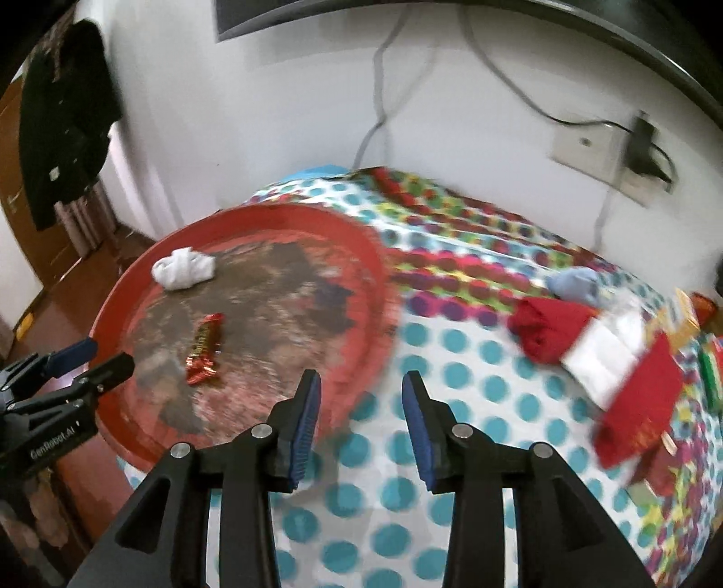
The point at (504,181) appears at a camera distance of 33.5 cm.
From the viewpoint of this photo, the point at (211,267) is 28.3 cm away.
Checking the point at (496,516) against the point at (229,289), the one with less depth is the point at (496,516).
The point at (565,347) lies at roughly 18.0 cm from the camera.
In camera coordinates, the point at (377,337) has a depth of 18.5 cm.
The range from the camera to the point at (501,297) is 26.0 cm.
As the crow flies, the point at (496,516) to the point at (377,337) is 14.5 cm.
